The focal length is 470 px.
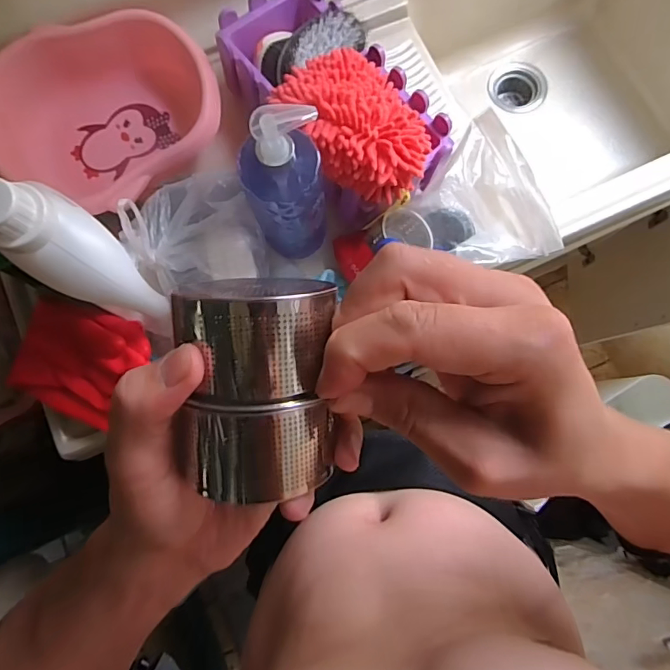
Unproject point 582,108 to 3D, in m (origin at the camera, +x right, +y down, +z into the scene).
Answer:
(0.474, -0.434, 0.903)

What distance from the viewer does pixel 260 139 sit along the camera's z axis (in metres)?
0.43

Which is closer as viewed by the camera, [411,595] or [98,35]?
[411,595]

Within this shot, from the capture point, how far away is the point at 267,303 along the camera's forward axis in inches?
7.05

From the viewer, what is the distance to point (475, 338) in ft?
0.50

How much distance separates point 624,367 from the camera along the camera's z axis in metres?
1.47

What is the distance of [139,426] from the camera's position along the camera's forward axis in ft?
0.56

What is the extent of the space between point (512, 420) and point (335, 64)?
50.7cm

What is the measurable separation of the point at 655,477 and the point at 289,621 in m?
0.30

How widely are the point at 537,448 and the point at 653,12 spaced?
3.346 feet

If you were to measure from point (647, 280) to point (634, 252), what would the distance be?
0.09 m

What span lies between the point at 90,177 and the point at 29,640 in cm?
59.1

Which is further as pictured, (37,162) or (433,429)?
(37,162)

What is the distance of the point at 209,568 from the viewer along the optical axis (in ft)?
0.76

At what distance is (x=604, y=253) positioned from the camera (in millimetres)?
1257

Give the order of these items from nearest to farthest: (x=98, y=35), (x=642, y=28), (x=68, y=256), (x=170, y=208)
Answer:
(x=68, y=256), (x=170, y=208), (x=98, y=35), (x=642, y=28)

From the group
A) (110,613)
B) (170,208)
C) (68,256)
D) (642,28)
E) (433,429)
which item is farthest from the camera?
(642,28)

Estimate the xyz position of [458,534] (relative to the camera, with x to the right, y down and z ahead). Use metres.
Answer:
(0.109, 0.176, 0.417)

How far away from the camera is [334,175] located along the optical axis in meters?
0.52

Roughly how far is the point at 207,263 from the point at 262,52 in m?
0.30

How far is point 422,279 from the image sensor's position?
0.548 feet

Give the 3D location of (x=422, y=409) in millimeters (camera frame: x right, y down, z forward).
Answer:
(32, 28, 174)

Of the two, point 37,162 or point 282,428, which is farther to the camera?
point 37,162
